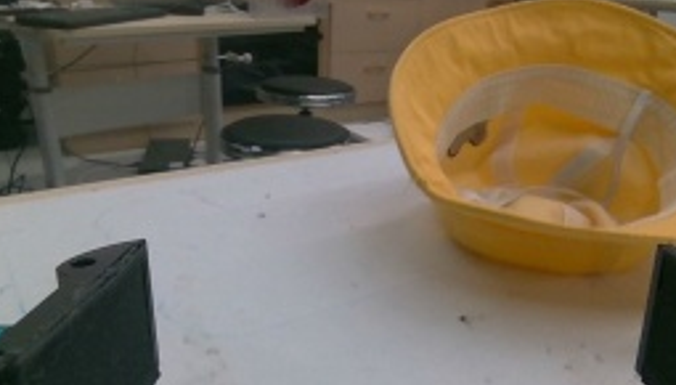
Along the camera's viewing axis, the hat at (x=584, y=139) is 38.9 centimetres out.
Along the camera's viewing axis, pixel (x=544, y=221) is 26.2 centimetres out.
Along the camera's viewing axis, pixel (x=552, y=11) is 38.6 centimetres out.
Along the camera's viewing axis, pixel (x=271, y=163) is 46.8 centimetres out.
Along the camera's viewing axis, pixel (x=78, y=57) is 234.9 centimetres out.
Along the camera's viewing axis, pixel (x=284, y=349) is 23.7 centimetres out.
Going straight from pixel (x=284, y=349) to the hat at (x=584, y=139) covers 26.2 centimetres.
